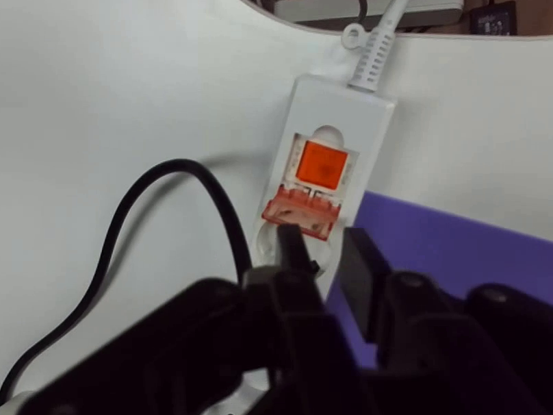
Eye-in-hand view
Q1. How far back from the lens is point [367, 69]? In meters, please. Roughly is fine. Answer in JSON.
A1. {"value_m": 0.26}

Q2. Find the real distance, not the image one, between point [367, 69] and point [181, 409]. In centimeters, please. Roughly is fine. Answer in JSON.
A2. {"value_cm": 20}

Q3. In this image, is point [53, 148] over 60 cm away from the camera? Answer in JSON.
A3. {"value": false}

